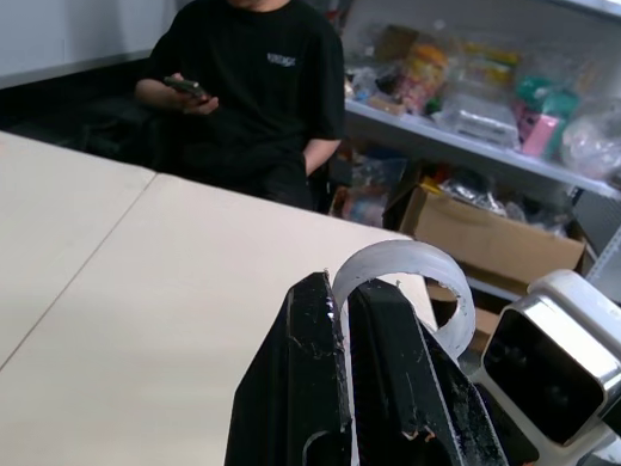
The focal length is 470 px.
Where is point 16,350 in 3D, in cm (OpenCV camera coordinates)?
(-23.7, 9.5, 36.4)

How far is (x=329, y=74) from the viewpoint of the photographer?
117.9 cm

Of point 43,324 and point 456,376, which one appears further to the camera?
point 43,324

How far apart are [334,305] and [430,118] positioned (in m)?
1.585

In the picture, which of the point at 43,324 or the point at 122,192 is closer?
the point at 43,324

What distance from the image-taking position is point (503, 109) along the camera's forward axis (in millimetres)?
1565

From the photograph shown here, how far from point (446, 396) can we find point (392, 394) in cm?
1.2

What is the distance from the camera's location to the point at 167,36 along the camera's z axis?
47.23 inches

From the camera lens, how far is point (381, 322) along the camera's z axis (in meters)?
0.076

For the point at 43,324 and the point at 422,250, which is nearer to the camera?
the point at 422,250

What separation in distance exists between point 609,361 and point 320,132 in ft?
3.676

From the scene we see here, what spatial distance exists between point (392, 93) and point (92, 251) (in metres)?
1.315

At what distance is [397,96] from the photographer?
1.601 meters

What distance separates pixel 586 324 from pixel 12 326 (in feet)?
1.355

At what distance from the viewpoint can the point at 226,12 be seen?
113.8 centimetres

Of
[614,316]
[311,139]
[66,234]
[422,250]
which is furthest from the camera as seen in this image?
[311,139]

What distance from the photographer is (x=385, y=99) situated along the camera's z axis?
1.579m

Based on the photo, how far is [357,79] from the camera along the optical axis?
5.159 ft

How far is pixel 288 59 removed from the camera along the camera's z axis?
1151 millimetres

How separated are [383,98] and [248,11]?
1.976 ft

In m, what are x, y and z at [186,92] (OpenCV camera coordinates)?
(-0.267, -0.303, 1.017)

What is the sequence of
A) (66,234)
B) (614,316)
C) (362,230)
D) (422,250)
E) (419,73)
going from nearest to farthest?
(422,250), (614,316), (66,234), (362,230), (419,73)

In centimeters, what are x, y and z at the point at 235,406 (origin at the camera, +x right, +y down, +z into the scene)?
(-1.1, 2.6, 7.0)
